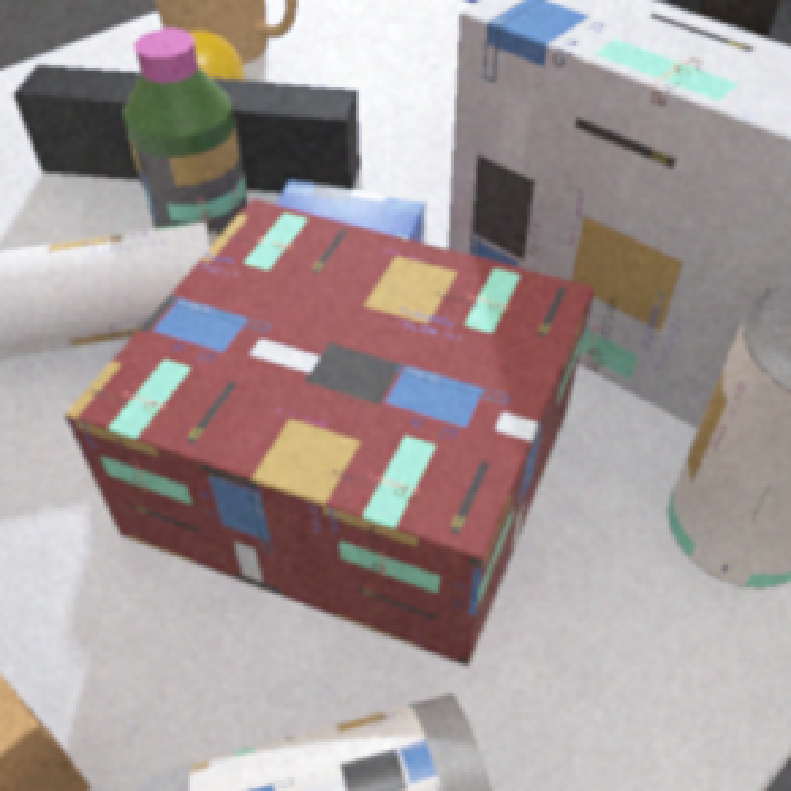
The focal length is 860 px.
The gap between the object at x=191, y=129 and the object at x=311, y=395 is 70 mm.
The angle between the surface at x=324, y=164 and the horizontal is 90 deg.
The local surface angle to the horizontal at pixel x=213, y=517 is 90 deg.
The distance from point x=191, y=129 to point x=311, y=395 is 201 mm.
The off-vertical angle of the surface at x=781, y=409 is 0 deg.
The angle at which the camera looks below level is 48 deg.
